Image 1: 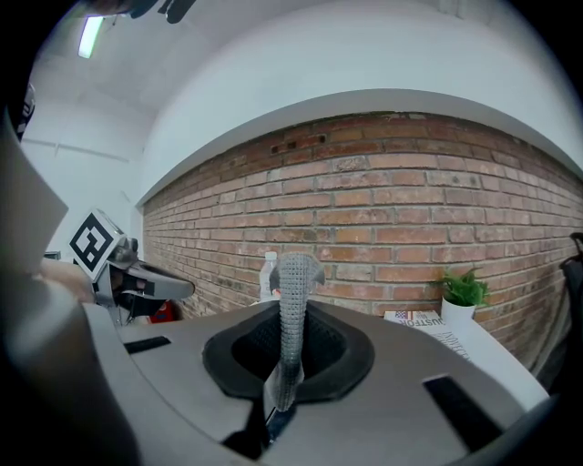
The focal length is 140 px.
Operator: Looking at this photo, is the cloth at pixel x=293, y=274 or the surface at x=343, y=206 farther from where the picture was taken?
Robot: surface at x=343, y=206
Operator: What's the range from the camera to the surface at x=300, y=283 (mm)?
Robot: 85
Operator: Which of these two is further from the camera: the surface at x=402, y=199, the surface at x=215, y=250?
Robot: surface at x=215, y=250
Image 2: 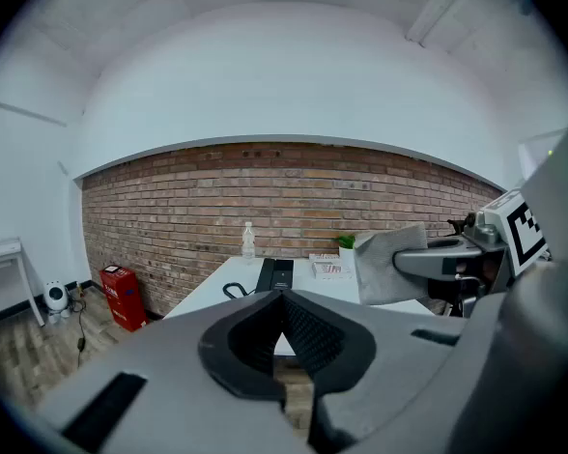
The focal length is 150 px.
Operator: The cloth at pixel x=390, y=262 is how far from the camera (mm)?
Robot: 164
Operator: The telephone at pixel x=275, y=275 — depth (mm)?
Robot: 508
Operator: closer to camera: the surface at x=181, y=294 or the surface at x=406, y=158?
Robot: surface at x=406, y=158
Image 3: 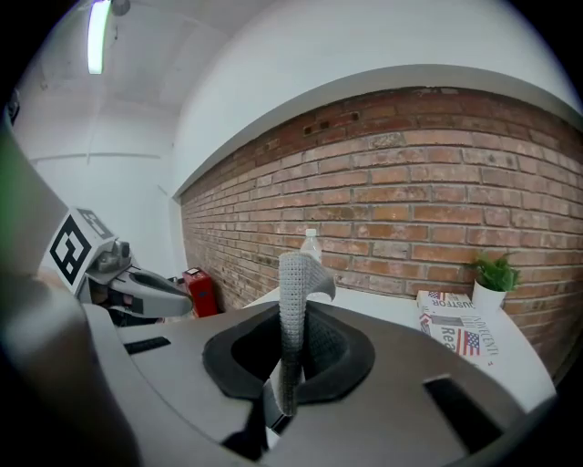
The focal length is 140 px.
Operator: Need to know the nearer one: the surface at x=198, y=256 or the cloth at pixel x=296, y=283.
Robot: cloth at pixel x=296, y=283
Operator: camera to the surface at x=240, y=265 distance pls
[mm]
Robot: 883
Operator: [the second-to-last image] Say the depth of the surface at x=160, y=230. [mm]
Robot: 866
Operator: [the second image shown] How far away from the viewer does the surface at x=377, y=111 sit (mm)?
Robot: 602
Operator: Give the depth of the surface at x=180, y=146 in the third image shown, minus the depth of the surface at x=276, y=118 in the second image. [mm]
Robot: 647
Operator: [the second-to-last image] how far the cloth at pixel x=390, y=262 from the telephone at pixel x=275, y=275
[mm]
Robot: 403
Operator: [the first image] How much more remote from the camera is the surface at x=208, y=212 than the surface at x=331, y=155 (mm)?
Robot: 248
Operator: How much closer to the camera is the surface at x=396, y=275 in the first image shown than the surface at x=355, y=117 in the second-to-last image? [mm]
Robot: 272
